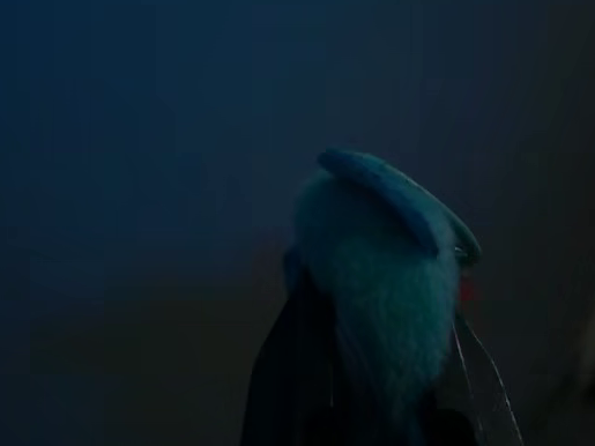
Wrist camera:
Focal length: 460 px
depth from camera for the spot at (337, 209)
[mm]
86 mm, roughly.
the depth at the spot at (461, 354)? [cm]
7.2 cm.
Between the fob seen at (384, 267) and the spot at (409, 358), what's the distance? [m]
I get 0.014 m.
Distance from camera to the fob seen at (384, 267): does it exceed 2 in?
Yes.
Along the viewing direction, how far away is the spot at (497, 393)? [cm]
About 6.9 cm.
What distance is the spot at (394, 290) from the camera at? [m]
I'd estimate 0.071 m.
